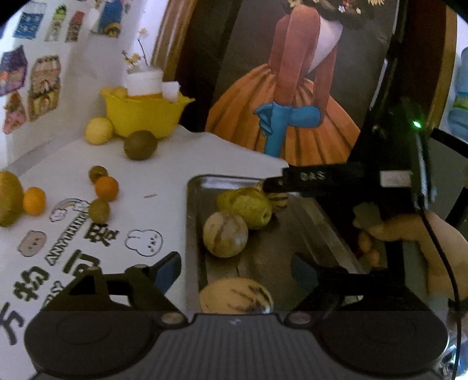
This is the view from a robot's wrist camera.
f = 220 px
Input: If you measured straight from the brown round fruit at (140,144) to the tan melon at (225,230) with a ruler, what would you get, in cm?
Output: About 23.5 centimetres
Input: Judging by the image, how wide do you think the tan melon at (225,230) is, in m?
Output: About 0.047 metres
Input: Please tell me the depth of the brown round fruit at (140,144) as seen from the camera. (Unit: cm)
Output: About 33.7 centimetres
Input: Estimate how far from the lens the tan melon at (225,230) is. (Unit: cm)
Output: About 21.1 centimetres
